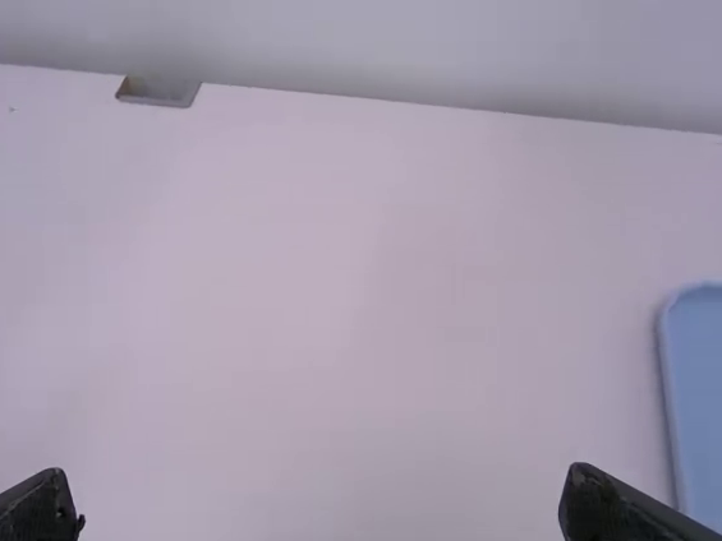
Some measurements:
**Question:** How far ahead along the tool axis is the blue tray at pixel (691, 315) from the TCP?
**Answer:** 7 in

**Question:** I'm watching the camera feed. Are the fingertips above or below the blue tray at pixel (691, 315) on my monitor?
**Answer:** below

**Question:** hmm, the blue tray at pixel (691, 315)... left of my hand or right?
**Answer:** right

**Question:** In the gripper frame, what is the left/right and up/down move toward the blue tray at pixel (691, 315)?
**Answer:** right 8 in, down 2 in

